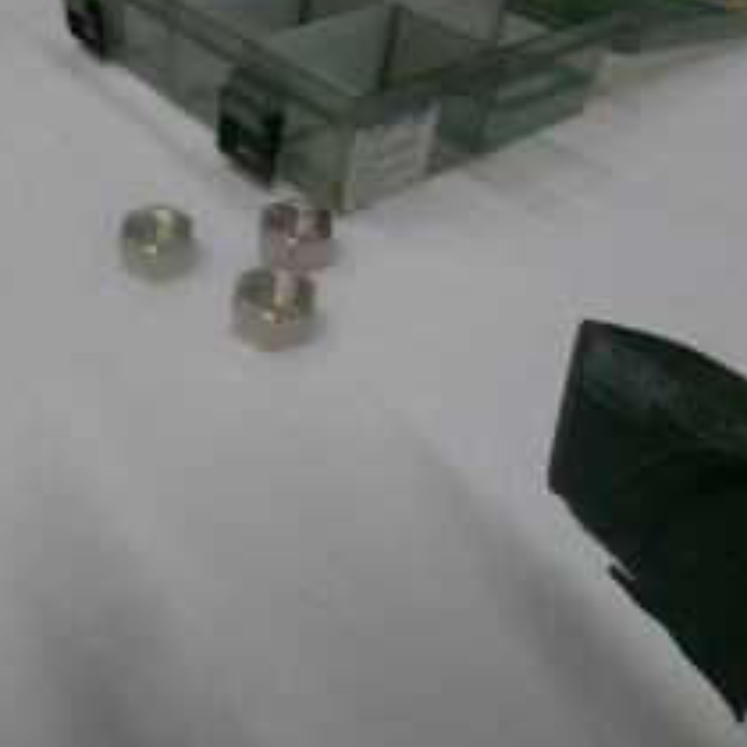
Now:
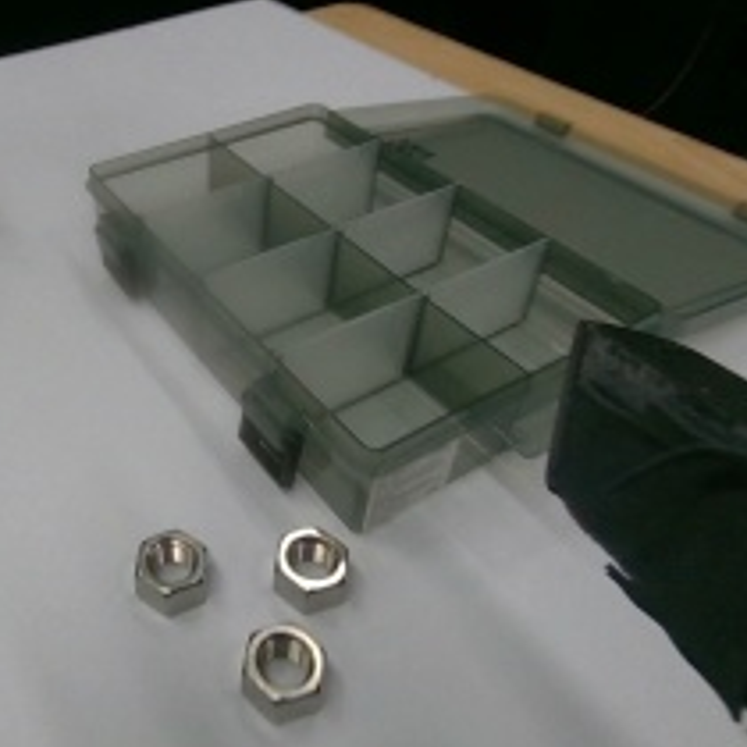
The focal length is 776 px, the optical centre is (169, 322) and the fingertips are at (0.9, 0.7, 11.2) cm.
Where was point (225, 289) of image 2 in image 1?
[199, 3]
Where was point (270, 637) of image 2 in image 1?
[259, 275]
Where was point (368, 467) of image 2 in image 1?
[349, 117]
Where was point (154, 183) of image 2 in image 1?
out of view
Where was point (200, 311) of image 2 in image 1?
[172, 30]
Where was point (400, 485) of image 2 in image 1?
[380, 156]
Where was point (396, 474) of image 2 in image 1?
[377, 137]
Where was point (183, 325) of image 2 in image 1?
[154, 77]
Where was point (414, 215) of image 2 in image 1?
out of view
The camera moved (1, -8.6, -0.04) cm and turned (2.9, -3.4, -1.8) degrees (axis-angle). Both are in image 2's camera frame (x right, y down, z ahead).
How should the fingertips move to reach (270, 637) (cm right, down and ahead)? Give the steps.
In image 1: (259, 275)
Lens distortion: small
Without the rotation = (259, 275) rotated by (-2.9, 3.4, 1.8) degrees = (307, 318)
Parallax in y = 318 - 637 = -319 px
Pixels from centre = 318 - 322 = -4 px
Depth = (focal length * move down - pixels from centre * move ahead) / parallax = (776 * (-8.6) - (-4) * (-0.04)) / (-319) = (-6673.6 - 0.16) / (-319) = -6673.76 / (-319) = 20.9 cm
Right of the camera = (x - centre x) * depth / focal length = (270 - 169) * 20.9 / 776 = 2.7 cm
Down from the camera = (y - centre y) * depth / focal length = (637 - 322) * 20.9 / 776 = 8.5 cm
From the fingertips = (right, down, depth) - fingertips = (2.7, 8.5, 20.9) - (0.9, 0.7, 11.2) = (1.8, 7.8, 9.7) cm
Between the fingers? no
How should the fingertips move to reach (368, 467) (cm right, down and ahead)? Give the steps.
In image 1: (349, 117)
Lens distortion: small
Without the rotation = (349, 117) rotated by (-2.9, 3.4, 1.8) degrees = (402, 162)
Parallax in y = 162 - 467 = -305 px
Pixels from centre = 162 - 322 = -160 px
Depth = (focal length * move down - pixels from centre * move ahead) / parallax = (776 * (-8.6) - (-160) * (-0.04)) / (-305) = (-6673.6 - 6.4) / (-305) = -6680 / (-305) = 21.9 cm
Right of the camera = (x - centre x) * depth / focal length = (368 - 169) * 21.9 / 776 = 5.6 cm
Down from the camera = (y - centre y) * depth / focal length = (467 - 322) * 21.9 / 776 = 4.1 cm
From the fingertips = (right, down, depth) - fingertips = (5.6, 4.1, 21.9) - (0.9, 0.7, 11.2) = (4.7, 3.4, 10.7) cm
Between the fingers? no
